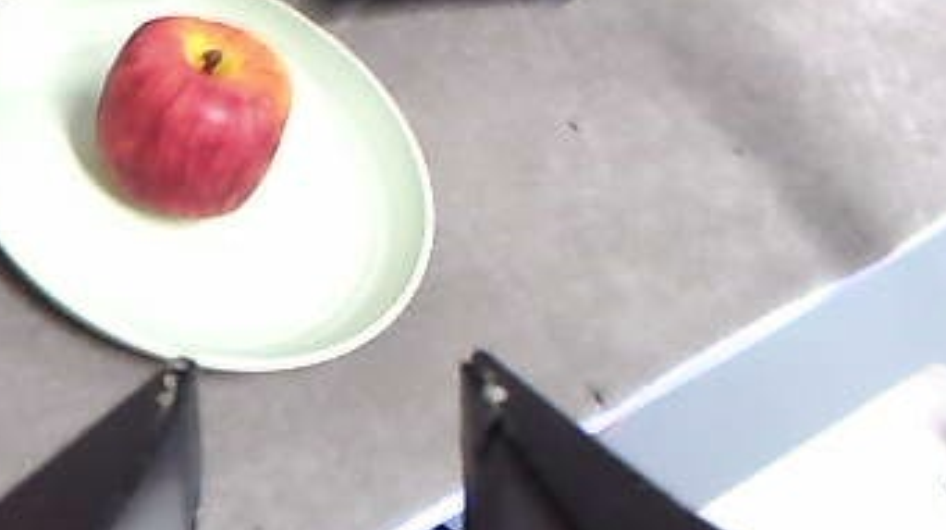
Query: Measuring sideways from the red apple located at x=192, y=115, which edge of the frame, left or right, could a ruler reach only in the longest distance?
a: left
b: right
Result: b
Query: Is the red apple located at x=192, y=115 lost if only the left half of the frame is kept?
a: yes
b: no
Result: b
